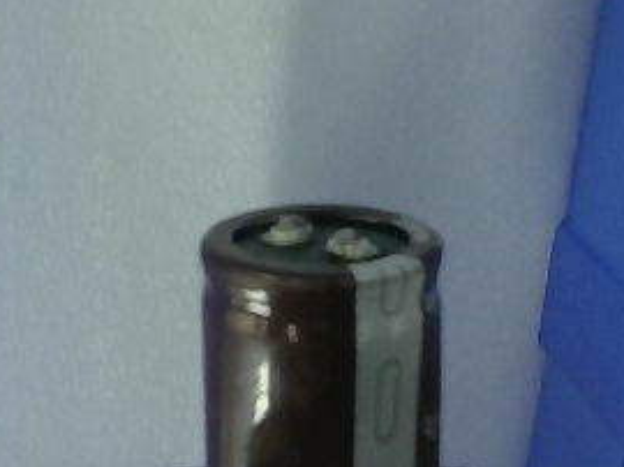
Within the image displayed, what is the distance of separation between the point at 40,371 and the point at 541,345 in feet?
0.416

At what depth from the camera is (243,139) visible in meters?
0.252

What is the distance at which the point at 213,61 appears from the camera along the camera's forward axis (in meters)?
0.241

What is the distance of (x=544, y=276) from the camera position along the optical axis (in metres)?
0.277

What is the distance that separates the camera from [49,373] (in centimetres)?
26.4

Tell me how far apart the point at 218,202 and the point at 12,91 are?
0.181 feet

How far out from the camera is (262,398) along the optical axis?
0.137 metres

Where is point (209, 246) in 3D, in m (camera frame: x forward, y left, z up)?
(0.141, 0.014, -0.002)

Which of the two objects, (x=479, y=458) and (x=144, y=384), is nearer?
(x=144, y=384)

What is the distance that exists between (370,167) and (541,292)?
5.6 cm

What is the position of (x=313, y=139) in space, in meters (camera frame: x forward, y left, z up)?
(0.256, 0.000, 0.022)

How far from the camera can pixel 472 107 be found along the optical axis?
258mm

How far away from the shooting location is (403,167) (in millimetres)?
262

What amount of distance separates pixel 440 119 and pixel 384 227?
0.116m

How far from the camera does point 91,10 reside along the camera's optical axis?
0.755 ft

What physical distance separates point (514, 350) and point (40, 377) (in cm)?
12.1

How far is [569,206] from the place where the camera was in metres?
0.268

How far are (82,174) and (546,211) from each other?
4.51 inches

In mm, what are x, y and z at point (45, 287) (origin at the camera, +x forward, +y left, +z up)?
(255, 64, -13)
